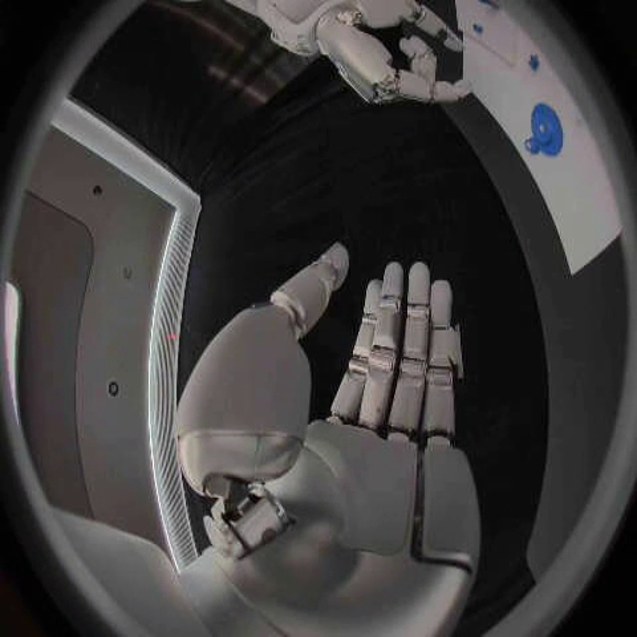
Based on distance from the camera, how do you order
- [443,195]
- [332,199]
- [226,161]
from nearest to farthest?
[443,195], [332,199], [226,161]

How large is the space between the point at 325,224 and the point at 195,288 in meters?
1.012

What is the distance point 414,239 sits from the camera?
55.5 cm

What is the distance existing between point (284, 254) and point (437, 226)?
62.4cm

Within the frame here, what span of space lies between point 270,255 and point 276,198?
28.3cm

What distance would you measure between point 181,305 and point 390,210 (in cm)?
149.6

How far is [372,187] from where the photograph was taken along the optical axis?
2.138 ft

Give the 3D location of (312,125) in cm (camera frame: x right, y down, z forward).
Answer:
(-5.3, -96.5, 88.0)

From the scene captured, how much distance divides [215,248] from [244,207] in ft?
0.992

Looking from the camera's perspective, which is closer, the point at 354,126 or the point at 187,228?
the point at 354,126

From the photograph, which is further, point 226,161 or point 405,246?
point 226,161

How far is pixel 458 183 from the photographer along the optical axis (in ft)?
1.603

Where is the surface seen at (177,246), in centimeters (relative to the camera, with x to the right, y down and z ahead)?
(-119.4, -49.2, 118.2)

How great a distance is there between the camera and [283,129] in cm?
100.4

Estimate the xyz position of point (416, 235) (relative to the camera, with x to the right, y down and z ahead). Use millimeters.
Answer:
(328, -234, 554)

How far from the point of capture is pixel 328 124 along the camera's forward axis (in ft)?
2.698

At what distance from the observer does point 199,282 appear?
1.101m

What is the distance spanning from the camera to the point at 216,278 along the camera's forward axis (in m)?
1.005

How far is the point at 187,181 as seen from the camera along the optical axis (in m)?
1.221

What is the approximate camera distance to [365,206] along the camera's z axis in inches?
25.74

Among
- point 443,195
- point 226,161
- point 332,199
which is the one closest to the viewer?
point 443,195

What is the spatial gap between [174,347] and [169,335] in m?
0.084
